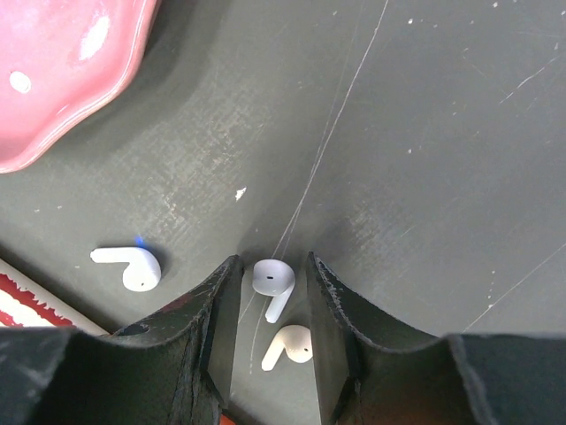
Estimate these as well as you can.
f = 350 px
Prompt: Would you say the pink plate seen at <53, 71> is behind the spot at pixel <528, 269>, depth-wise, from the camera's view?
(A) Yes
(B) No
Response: B

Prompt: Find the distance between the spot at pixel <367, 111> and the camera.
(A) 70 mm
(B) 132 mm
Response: B

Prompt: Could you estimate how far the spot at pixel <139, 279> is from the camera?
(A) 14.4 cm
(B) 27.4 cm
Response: A

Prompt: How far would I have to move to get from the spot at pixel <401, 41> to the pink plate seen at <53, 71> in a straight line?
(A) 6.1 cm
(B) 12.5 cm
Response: B

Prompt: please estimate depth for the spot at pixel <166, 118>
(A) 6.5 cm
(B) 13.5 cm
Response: B

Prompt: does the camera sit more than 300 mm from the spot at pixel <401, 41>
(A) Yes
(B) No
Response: B

